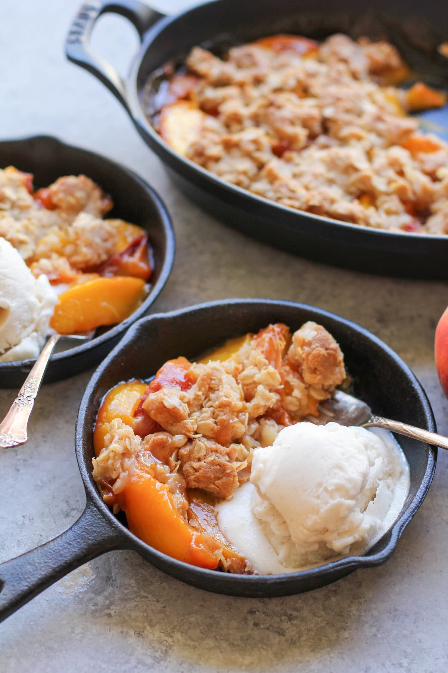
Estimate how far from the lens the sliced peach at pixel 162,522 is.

Somewhere near 42.4 cm.

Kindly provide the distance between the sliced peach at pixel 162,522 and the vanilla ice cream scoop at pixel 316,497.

I'd say 6.9 cm.

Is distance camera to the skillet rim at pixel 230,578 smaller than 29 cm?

no

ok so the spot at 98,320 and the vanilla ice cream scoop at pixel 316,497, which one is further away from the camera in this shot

The spot at 98,320 is deeper.

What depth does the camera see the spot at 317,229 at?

Its depth is about 53.8 cm.

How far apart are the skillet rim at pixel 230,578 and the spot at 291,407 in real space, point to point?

11.1 cm

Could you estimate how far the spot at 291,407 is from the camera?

48.2 cm from the camera.

